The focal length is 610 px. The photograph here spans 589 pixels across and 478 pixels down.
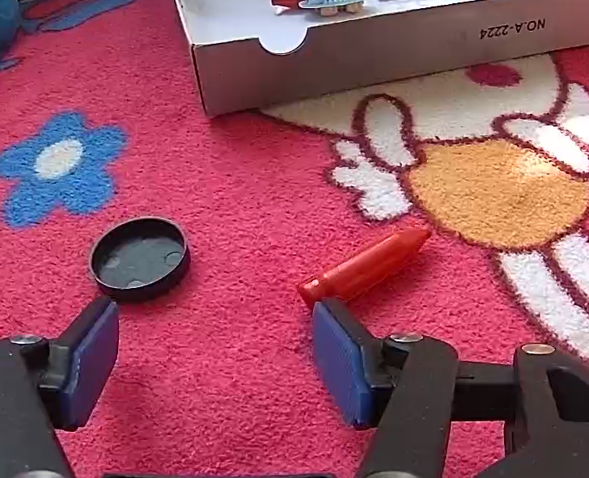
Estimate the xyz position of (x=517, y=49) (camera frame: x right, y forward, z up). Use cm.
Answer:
(10.9, 26.5, 8.7)

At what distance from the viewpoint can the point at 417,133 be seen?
0.234 metres

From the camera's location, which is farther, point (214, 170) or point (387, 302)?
point (214, 170)

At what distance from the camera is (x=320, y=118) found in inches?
9.81

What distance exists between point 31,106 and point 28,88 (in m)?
0.021

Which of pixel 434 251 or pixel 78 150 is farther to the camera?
pixel 78 150

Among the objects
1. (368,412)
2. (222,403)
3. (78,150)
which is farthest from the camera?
(78,150)

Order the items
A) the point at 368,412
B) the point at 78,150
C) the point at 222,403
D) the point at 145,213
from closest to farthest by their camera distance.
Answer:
1. the point at 368,412
2. the point at 222,403
3. the point at 145,213
4. the point at 78,150

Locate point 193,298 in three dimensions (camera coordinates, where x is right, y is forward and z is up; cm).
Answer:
(-3.1, 18.6, -1.9)

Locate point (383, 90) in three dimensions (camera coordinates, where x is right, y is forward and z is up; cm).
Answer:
(4.0, 25.8, 6.4)

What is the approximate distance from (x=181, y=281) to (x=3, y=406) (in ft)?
0.378

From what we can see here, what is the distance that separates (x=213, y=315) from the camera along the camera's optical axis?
0.180 metres

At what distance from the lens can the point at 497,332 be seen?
16.4cm

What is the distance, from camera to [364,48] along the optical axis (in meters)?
0.246

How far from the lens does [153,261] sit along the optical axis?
0.637ft

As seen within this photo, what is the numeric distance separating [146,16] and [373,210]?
218 millimetres

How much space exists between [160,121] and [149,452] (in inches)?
6.18

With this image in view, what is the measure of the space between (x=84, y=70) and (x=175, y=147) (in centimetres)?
9.7

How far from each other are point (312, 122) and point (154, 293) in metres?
0.104

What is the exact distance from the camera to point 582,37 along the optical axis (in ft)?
0.881

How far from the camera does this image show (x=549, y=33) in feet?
0.862

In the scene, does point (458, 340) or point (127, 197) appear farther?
point (127, 197)

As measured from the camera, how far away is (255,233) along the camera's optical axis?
204mm
